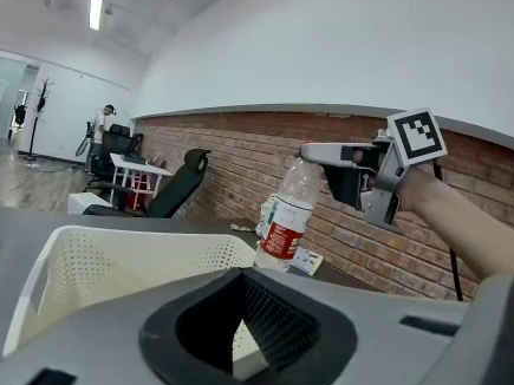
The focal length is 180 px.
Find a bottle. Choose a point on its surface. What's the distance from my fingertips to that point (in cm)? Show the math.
Where the fingertips would meet: pixel (249, 262), depth ~ 11.0 cm
Bottle: pixel (300, 186), depth ~ 26.2 cm
Forward = object depth - fingertip depth = 26.2 - 11.0 = 15.2 cm
Right of the fingertips ~ 8.9 cm
Down from the fingertips ~ -4.5 cm
Straight-line distance = sqrt(forward**2 + right**2 + down**2) = sqrt(15.2**2 + 8.9**2 + (-4.5)**2) = 18.2 cm
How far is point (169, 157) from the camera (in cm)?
207.1
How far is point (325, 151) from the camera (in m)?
0.231
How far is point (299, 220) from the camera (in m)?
0.268
